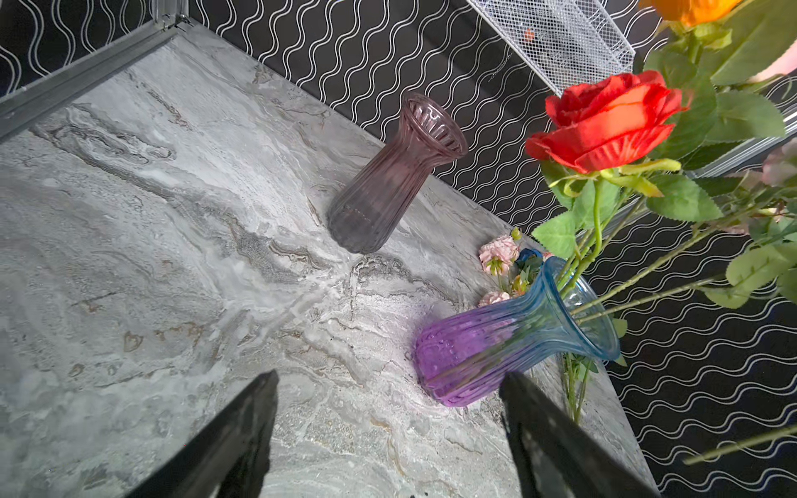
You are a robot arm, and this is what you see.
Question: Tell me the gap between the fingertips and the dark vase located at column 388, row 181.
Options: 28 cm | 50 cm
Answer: 28 cm

